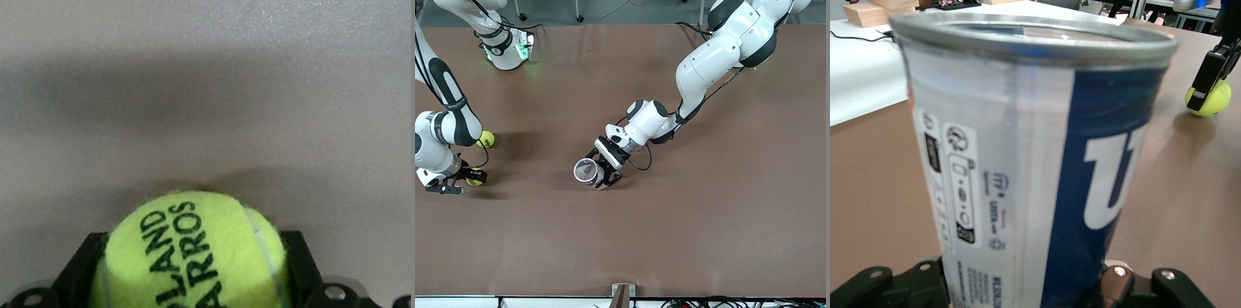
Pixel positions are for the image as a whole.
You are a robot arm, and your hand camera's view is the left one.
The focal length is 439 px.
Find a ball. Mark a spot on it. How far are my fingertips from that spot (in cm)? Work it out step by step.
Where the fingertips would meet: at (194, 249), depth ≈ 16.4 cm
Ball: at (188, 283), depth ≈ 11.5 cm
Ahead = object depth - fingertip depth = 11.5 - 16.4 = -4.9 cm
Right of the fingertips ≈ 0.1 cm
Down from the fingertips ≈ -0.9 cm
Total distance = √(ahead² + right² + down²) = √((-4.9)² + 0.1² + (-0.9)²) = 5.0 cm
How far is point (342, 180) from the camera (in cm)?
16.8
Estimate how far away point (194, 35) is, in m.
0.161
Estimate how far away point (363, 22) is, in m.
0.161
